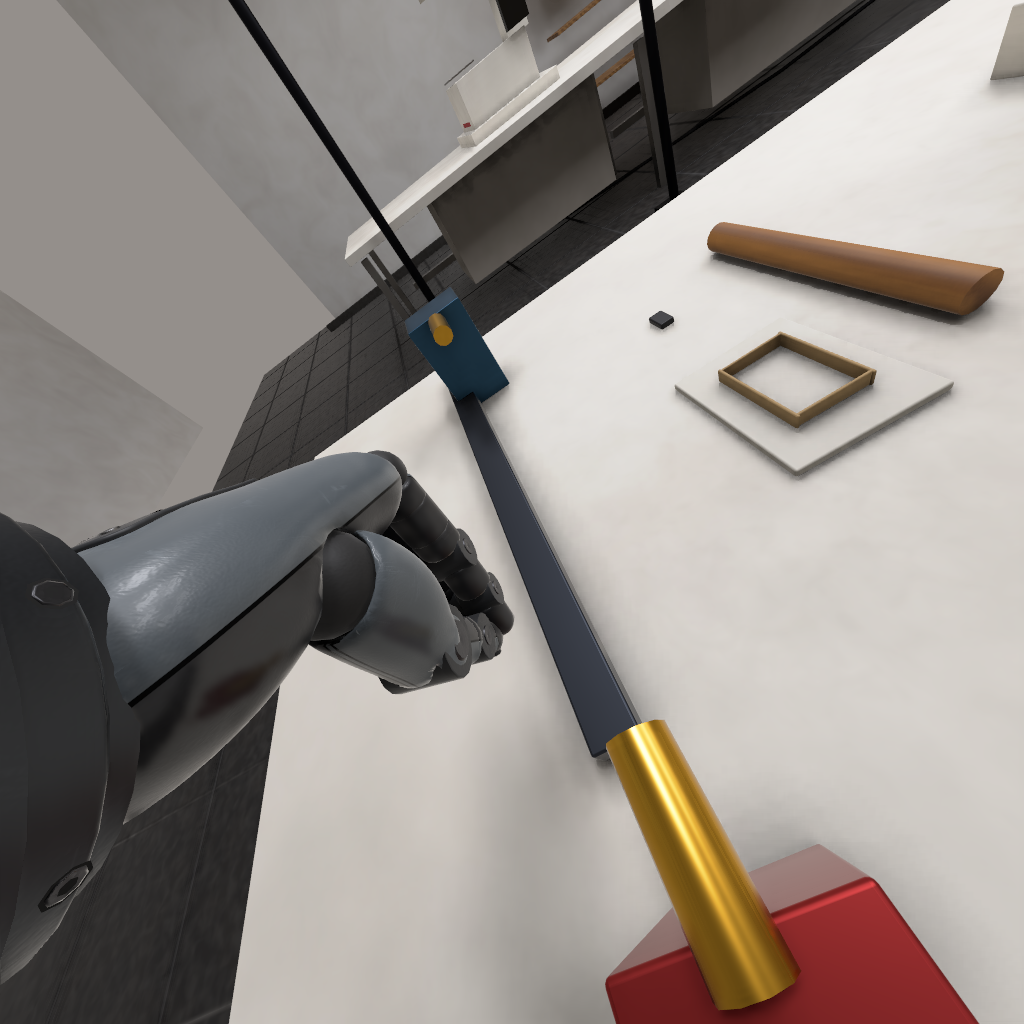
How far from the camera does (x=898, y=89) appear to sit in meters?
0.519

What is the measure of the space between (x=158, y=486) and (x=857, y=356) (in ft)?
20.082

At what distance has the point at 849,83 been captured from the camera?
592mm

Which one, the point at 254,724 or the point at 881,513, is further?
the point at 254,724

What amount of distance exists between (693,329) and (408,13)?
5.655 metres

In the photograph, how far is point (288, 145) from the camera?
3.927 meters

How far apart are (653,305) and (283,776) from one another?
2.267ft

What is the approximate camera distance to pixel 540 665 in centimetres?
30.5

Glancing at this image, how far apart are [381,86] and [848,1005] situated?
235.99 inches

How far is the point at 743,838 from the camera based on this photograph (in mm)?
200

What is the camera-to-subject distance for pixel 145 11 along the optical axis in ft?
10.513

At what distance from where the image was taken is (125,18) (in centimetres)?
319.9

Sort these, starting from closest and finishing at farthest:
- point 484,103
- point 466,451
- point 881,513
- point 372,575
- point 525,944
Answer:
1. point 372,575
2. point 525,944
3. point 881,513
4. point 466,451
5. point 484,103

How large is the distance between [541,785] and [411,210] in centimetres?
293.5

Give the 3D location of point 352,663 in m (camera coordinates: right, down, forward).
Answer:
(-0.039, 0.037, 0.091)

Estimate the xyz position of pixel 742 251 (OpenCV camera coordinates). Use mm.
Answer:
(277, -313, 453)

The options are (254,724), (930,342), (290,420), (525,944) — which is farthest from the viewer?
(290,420)

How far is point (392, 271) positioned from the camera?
4.890 meters

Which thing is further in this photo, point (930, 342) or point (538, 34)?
point (538, 34)

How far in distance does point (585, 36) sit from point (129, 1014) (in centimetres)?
744.2

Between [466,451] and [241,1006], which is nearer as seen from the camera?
[241,1006]

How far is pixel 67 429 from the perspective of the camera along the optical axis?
3939mm

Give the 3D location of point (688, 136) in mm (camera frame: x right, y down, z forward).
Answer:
(1366, -2907, 2920)
